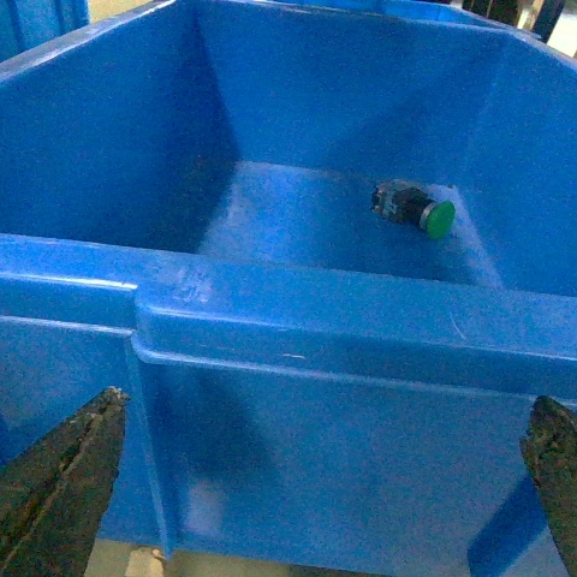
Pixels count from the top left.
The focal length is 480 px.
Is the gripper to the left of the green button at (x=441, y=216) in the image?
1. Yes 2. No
1
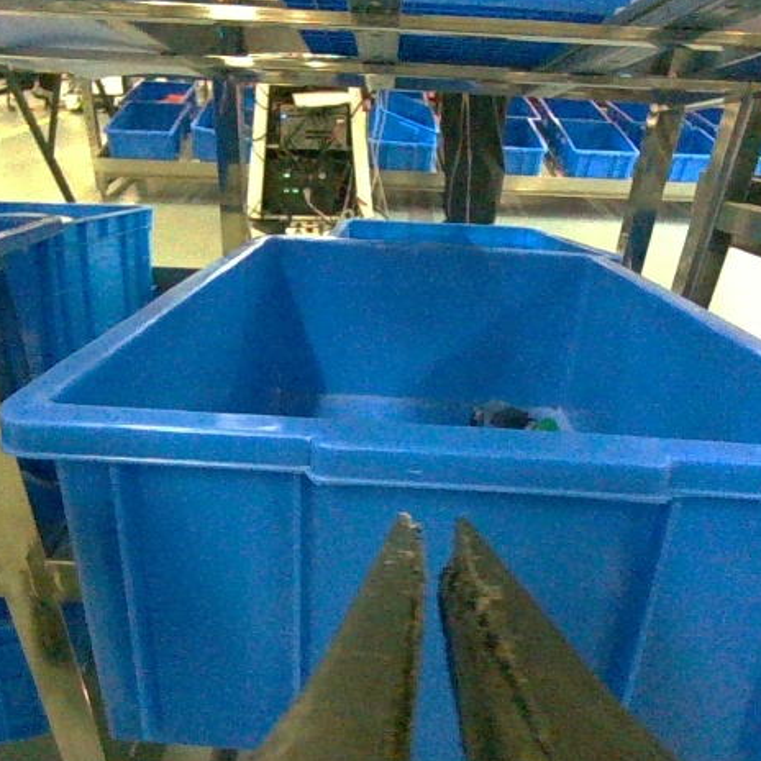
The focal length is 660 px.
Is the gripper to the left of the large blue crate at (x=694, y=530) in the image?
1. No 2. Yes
2
